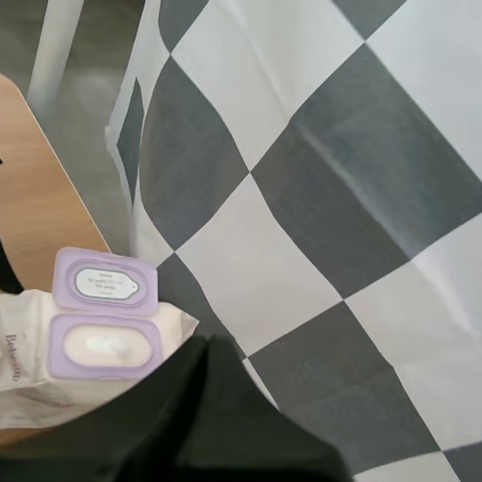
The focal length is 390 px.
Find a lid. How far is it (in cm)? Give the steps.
Pixel: (93, 280)
Edges: (54, 275), (157, 289)
Size in the image = √((157 - 54)² + (289 - 275)²) = 104 px
Physical size ≈ 10.8 cm
Depth = focal length · physical size / size in the image = 390 · 10.8 / 104 = 40.5 cm
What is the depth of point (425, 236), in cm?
29.8
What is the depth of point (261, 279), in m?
0.412
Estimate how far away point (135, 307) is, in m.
0.421
